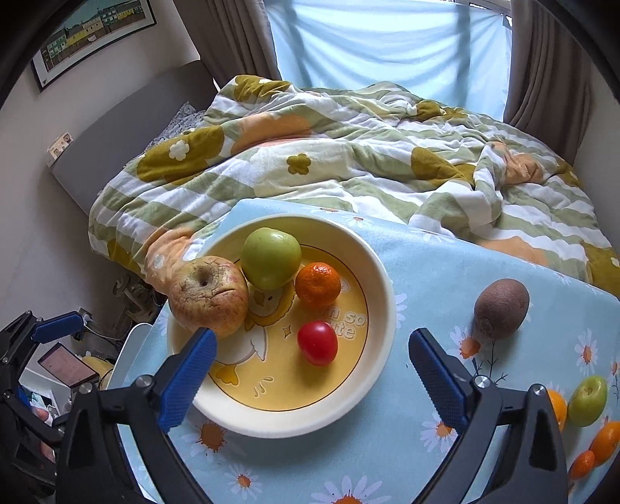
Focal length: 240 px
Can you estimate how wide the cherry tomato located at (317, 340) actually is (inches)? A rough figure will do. Approximately 1 in.
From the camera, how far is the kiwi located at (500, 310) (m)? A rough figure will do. Somewhere near 0.15 m.
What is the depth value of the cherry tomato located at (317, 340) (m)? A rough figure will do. About 0.17 m from the camera.
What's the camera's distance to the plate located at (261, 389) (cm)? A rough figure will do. I'd estimate 18 cm.
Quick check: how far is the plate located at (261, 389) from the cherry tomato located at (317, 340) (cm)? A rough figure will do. Best guess: 7 cm.
